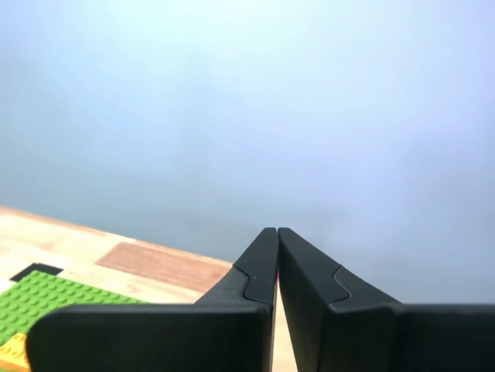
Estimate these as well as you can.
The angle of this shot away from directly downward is 69°.
